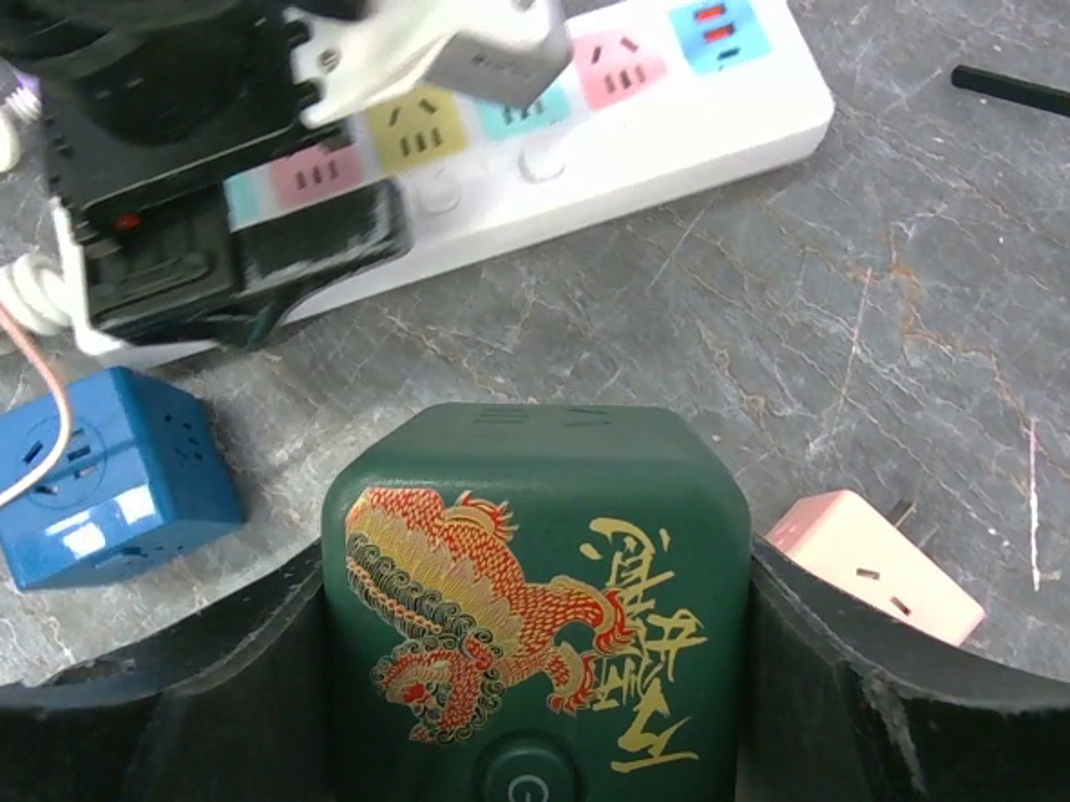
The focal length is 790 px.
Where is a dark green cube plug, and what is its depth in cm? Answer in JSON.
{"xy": [540, 525], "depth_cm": 9.9}
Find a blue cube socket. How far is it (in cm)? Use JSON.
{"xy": [134, 498], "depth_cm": 25.6}
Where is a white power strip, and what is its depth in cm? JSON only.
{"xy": [685, 107], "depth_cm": 30.5}
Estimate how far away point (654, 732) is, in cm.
10.3
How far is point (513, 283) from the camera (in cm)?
32.7
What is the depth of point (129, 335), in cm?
23.6
